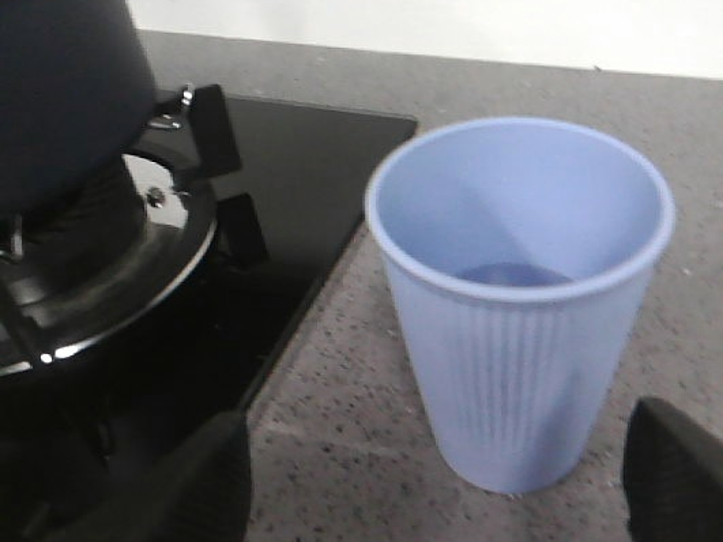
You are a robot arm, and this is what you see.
### What's the approach-axis offset to the pale blue cup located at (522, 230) from the fingertips? Answer in mm.
124

### Which side would I find the pale blue cup on relative to my fingers, left or right?
right

